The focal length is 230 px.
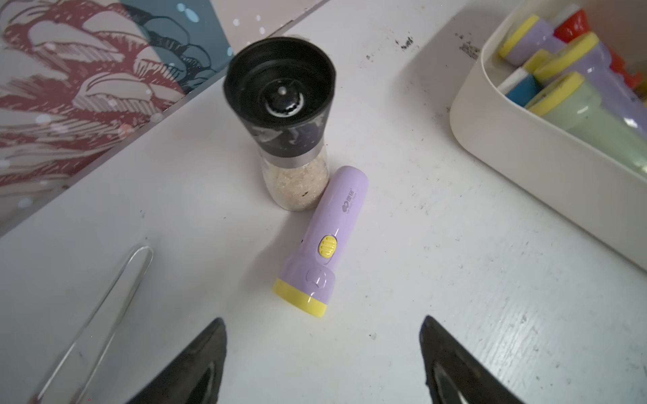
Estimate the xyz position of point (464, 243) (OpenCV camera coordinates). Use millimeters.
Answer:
(139, 43, 222)

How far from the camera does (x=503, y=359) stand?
0.619 feet

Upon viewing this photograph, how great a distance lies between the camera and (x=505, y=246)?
0.727ft

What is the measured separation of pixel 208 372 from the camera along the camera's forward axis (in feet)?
0.267

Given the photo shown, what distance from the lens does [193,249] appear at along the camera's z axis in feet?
0.712

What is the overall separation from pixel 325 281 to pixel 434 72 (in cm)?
29.0

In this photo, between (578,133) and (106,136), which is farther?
(106,136)

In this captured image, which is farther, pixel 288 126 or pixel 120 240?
pixel 120 240

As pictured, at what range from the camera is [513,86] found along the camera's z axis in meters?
0.231

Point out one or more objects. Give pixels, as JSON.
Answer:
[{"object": "grinder jar", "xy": [283, 122]}]

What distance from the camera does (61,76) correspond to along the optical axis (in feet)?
0.715

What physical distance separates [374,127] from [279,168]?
150 mm

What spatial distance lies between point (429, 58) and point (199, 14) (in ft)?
0.976

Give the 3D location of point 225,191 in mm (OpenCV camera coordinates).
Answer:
(-102, -6, 239)

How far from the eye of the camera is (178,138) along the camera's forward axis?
262 mm

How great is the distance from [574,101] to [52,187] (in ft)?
1.719

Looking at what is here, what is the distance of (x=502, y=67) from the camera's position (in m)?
0.302
